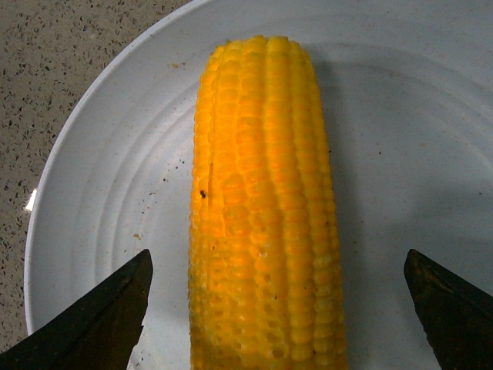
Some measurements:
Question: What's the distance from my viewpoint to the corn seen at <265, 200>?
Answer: In camera coordinates, the corn seen at <265, 200> has a depth of 3.2 in.

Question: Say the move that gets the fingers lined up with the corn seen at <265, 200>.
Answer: In the plane perpendicular to the gripper's axis, the tool must move to align with the corn seen at <265, 200> by 0.1 in left and 1.0 in up.

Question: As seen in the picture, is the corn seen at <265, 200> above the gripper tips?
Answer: Yes.

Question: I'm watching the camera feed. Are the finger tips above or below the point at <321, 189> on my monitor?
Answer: In the camera image, the finger tips are below the point at <321, 189>.

